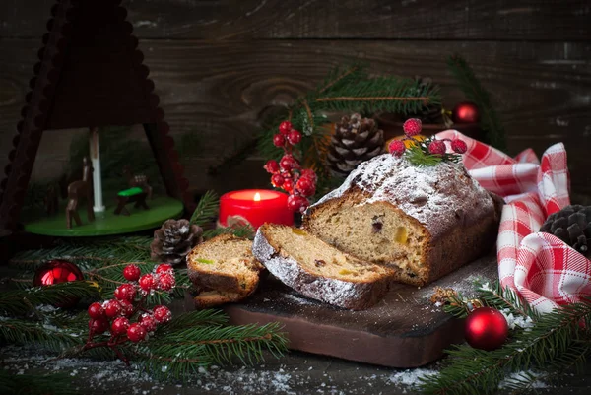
Checking: how far is the spot at pixel (542,259) from my camera right now? Tell me briefly. Estimated at 91.5 centimeters.
What's the camera depth reading for the slice of stollen at (319,268)? Tell me briefly. 89.9 centimeters, roughly.
Give me the range from the camera to the wooden deer figurine at (81,194). Tell me briefly. Approximately 105.2 centimeters.
Range to the red checkered napkin? Tell me briefly. Its depth is about 100.4 centimeters.
How far would I have to move to get from the red candle at (254,208) to the red checkered napkin at (524,221) in a straight line? Tell me briefly. ~24.1 centimeters
How far off is the red candle from whoever took this picture? Tell me briefly. Roughly 104.8 centimeters.
